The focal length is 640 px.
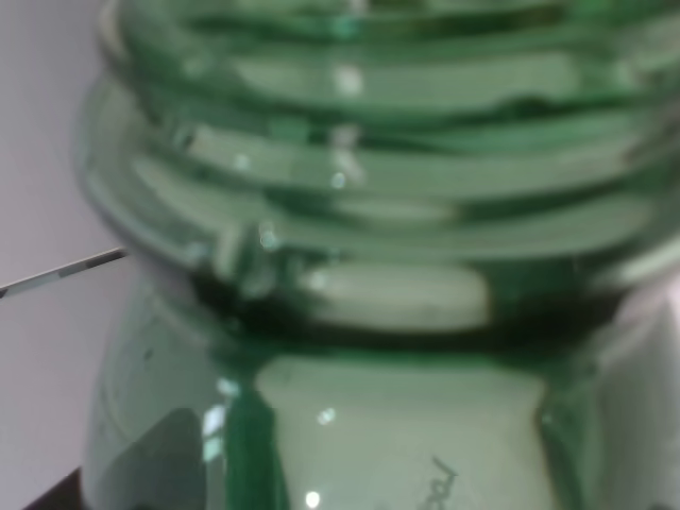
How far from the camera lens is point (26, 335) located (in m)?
0.333

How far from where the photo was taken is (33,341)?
0.333 m
